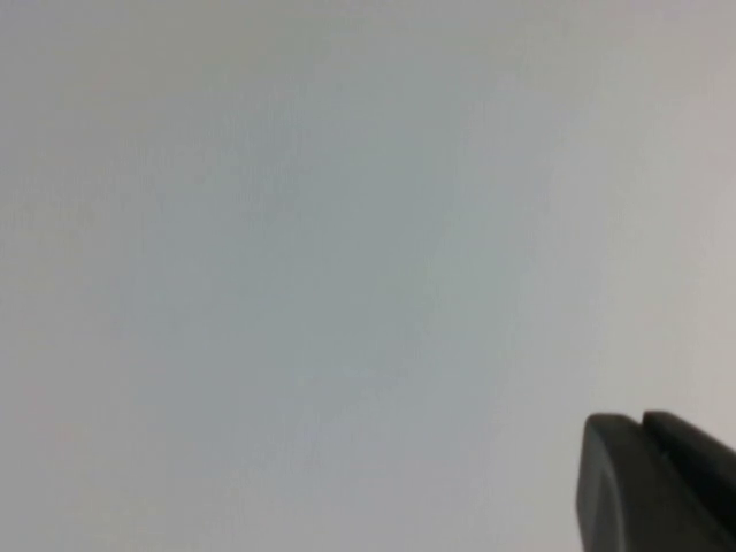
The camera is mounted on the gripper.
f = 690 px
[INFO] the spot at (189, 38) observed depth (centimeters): 35
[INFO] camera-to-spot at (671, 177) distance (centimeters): 38
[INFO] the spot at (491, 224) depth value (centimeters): 38
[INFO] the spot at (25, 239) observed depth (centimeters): 37
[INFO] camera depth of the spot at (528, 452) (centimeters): 40
